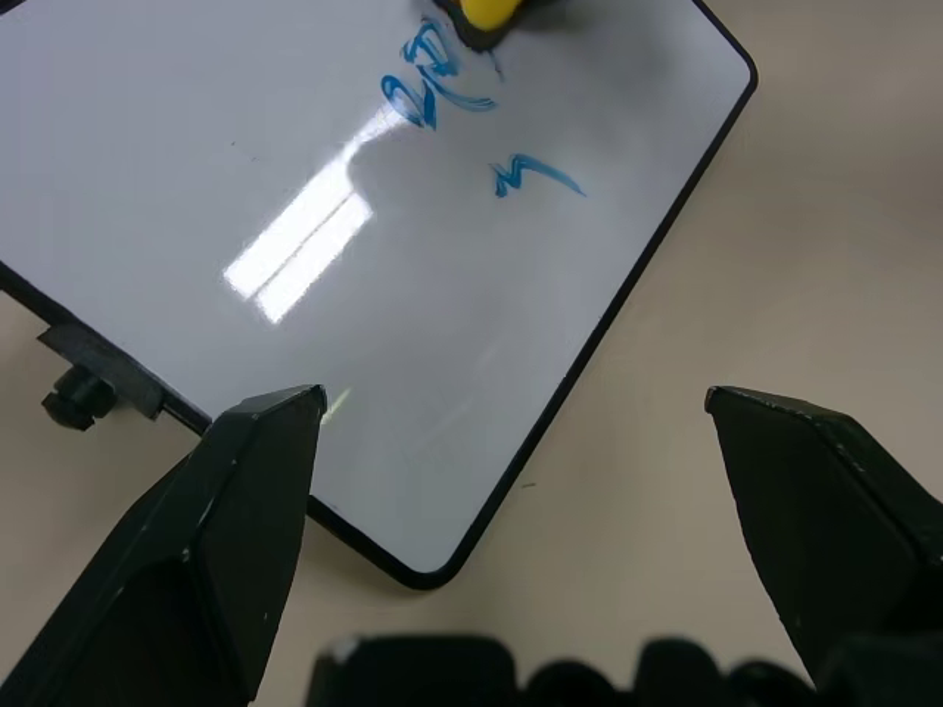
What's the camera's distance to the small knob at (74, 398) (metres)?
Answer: Roughly 0.139 metres
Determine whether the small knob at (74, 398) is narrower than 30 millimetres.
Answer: Yes
